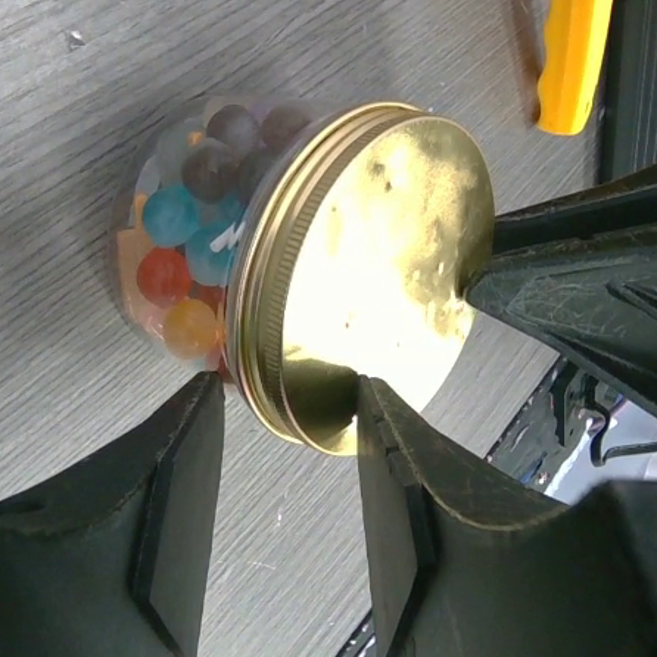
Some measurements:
Query: To get my fingers lined up with the gold lid at (367, 237), which way and how far do I move sideways? Use a full sentence.
Result: In the left-right direction, the gold lid at (367, 237) is displaced from the claw by 1.8 cm to the right.
Query: How far ahead of the fingertips, in the direction they point, is the gold lid at (367, 237)? Use a full sentence.
Result: Looking down the gripper's axis, the fingertips are behind the gold lid at (367, 237) by 1.6 cm.
